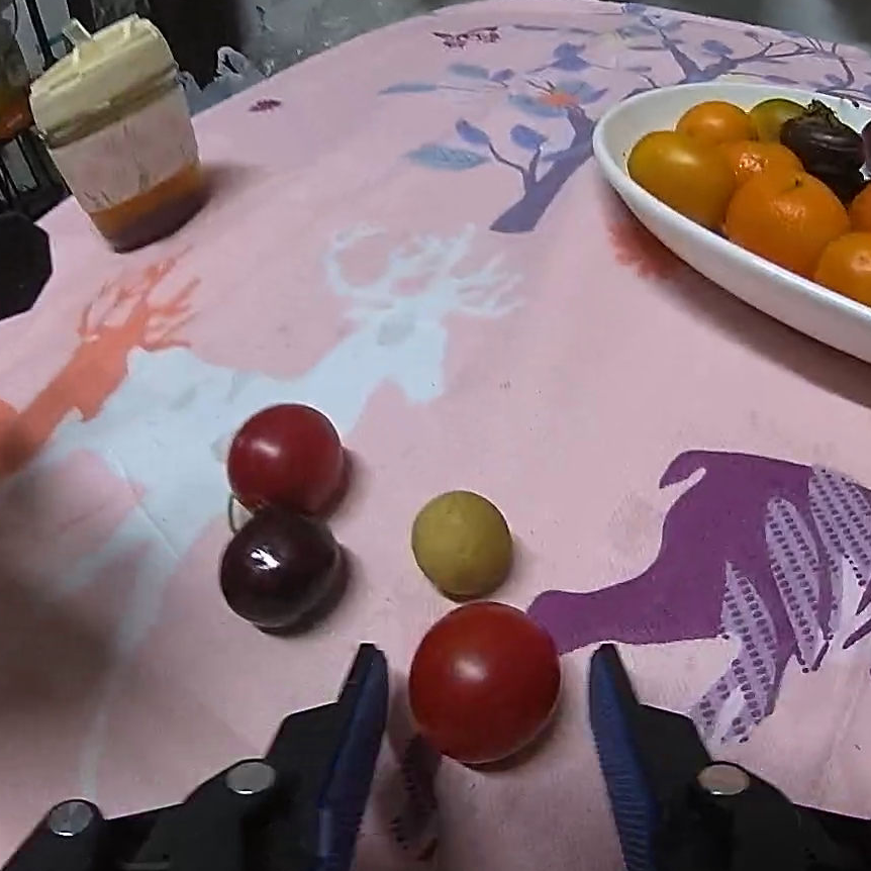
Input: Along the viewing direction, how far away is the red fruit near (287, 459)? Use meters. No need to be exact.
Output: 0.15
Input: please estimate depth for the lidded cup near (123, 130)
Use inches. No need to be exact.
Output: 9
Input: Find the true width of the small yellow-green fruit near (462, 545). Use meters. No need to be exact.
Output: 0.02
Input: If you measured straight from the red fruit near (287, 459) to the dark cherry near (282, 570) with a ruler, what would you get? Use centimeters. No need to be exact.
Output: 3
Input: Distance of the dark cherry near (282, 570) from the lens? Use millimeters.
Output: 128
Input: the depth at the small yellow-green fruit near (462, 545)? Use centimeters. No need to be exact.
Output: 13
